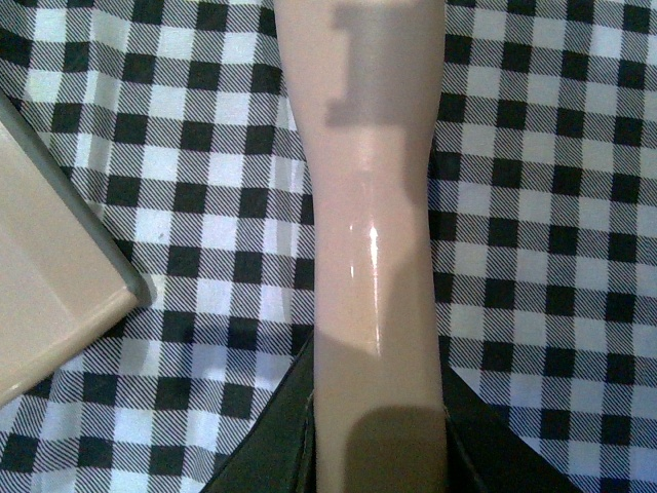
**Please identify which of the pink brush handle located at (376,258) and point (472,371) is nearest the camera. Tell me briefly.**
The pink brush handle located at (376,258) is the nearer one.

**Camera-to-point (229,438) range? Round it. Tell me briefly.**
Roughly 12 cm from the viewpoint.

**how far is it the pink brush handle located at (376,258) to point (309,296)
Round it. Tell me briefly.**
Looks like 6 cm.

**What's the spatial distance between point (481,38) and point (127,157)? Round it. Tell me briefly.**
Approximately 12 cm.

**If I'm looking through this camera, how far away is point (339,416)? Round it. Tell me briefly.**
The depth is 7 cm.

